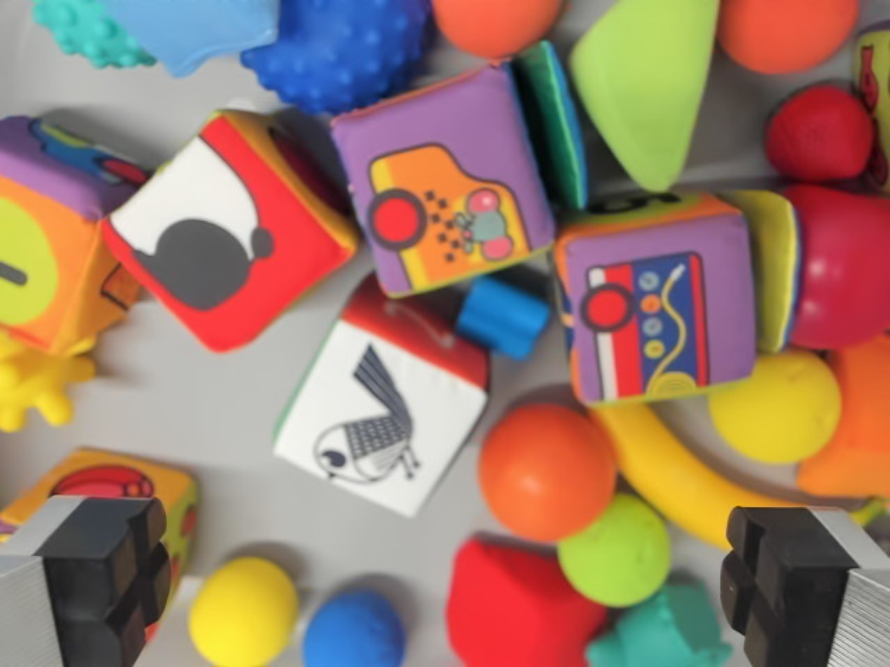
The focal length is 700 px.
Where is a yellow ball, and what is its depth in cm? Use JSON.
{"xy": [242, 619], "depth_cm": 40.0}
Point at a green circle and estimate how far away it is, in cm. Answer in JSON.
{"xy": [616, 562], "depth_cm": 37.9}
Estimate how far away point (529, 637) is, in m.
0.402
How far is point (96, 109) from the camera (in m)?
0.365
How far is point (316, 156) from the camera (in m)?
0.363
